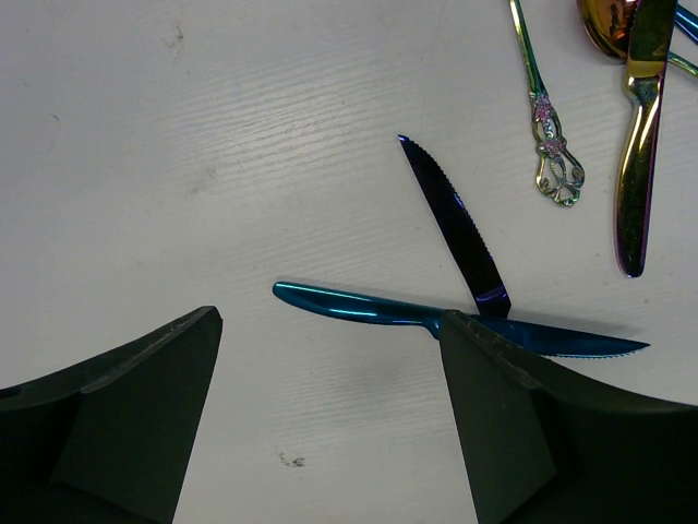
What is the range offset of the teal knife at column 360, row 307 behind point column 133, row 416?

16.6 cm

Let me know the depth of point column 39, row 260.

27.9 cm

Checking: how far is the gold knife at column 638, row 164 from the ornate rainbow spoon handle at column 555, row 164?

4.3 cm

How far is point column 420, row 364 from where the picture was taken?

26.0 cm

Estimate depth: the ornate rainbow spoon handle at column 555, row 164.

23.7 cm

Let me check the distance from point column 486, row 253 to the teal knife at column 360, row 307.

8.0 cm

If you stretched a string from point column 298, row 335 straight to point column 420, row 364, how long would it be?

7.7 cm

